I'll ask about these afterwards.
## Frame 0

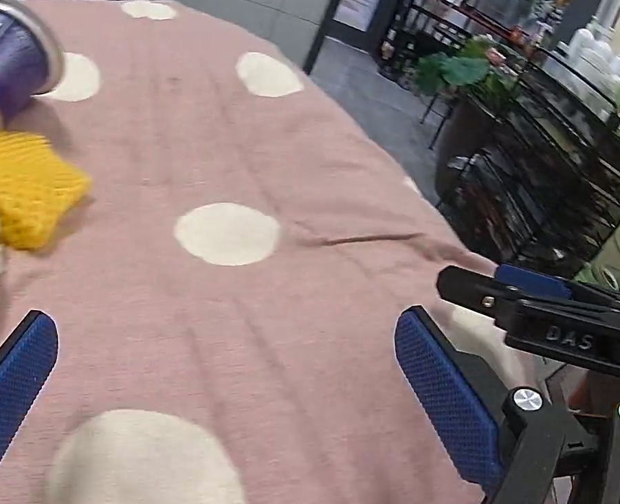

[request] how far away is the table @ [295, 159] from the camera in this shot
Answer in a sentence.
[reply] The table @ [295, 159] is at a depth of 0.331 m.
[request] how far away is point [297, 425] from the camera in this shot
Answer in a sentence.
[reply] Point [297, 425] appears at a camera distance of 0.161 m.
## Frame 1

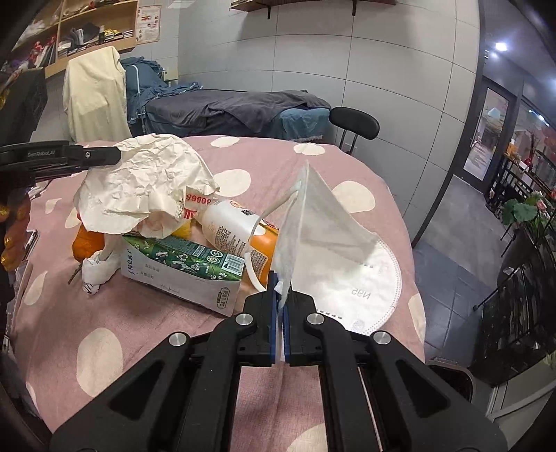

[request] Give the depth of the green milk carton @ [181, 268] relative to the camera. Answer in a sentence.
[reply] The green milk carton @ [181, 268] is at a depth of 0.165 m.
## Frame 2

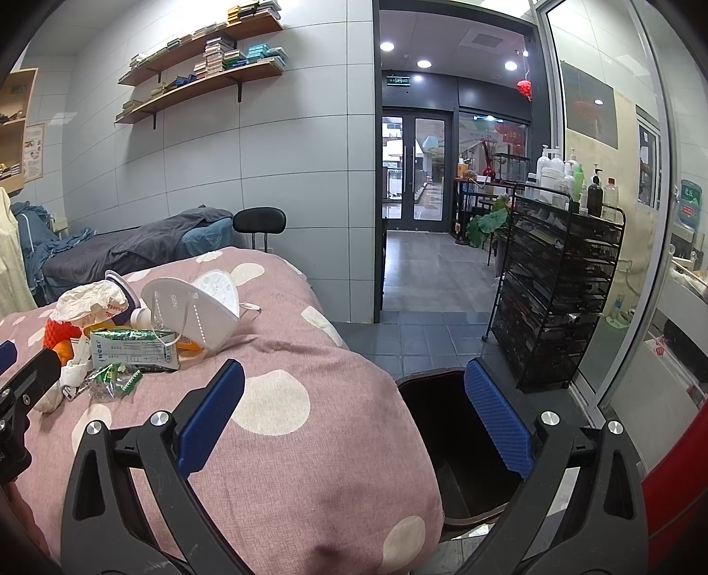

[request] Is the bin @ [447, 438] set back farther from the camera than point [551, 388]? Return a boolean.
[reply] False
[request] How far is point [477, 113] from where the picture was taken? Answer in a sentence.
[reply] The distance between the lens and point [477, 113] is 3.474 m.
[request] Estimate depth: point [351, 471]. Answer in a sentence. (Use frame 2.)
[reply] The estimated depth of point [351, 471] from the camera is 0.167 m.
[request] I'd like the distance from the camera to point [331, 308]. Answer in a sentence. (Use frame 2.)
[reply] From where the picture was taken, point [331, 308] is about 1.622 m away.
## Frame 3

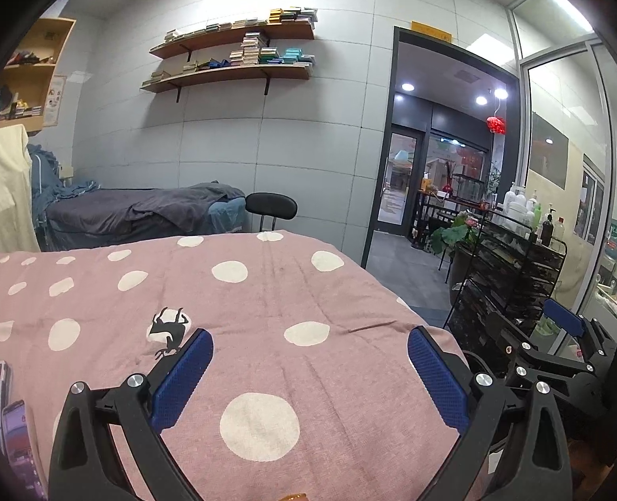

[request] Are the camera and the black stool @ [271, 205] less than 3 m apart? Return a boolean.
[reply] True
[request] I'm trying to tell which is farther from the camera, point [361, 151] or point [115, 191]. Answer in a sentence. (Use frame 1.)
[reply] Of point [361, 151] and point [115, 191], the camera is farther from point [361, 151].
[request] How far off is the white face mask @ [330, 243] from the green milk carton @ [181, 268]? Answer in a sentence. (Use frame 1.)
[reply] Taking depth into account, the green milk carton @ [181, 268] and the white face mask @ [330, 243] are 0.125 m apart.
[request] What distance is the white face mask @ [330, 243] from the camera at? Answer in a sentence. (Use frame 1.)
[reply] Along the camera's viewing axis, the white face mask @ [330, 243] is 0.164 m out.
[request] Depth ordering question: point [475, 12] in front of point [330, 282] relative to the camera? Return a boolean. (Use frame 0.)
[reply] False
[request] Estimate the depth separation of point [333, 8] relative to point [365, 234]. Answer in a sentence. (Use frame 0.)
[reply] The depth of point [333, 8] exceeds that of point [365, 234] by 0.932 m.
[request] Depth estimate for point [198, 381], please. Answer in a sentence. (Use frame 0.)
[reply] Relative to the camera, point [198, 381] sits at a depth of 0.161 m.
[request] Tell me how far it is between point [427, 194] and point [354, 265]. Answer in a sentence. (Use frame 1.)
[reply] The vector from point [427, 194] to point [354, 265] has a length of 1.199 m.
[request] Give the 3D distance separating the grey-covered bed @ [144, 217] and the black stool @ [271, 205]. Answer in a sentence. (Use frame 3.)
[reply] Between the grey-covered bed @ [144, 217] and the black stool @ [271, 205], the distance is 0.704 m.
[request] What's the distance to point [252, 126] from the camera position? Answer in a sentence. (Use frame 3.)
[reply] By my estimate, point [252, 126] is 1.351 m from the camera.
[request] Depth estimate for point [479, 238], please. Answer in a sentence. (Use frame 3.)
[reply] Point [479, 238] has a depth from the camera of 1.216 m.
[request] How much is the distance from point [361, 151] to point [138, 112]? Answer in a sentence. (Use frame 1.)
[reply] The vector from point [361, 151] to point [138, 112] has a length of 1.908 m.
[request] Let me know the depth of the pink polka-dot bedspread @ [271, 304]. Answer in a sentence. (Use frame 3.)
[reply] The photo places the pink polka-dot bedspread @ [271, 304] at a depth of 0.401 m.
